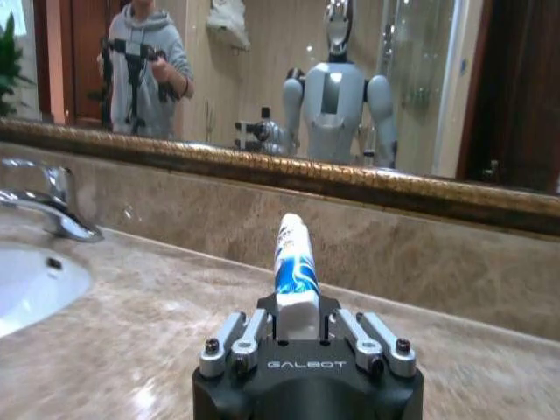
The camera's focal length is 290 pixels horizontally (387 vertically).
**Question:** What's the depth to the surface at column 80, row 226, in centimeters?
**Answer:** 61.8 centimeters

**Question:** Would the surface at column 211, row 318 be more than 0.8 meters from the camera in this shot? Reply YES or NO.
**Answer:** NO

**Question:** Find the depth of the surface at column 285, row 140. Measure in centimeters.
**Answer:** 132.4 centimeters

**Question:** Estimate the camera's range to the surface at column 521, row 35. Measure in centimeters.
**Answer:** 114.6 centimeters

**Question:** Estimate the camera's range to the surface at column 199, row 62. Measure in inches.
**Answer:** 80.9 inches

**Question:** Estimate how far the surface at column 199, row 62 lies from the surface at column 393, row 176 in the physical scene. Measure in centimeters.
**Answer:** 191.3 centimeters

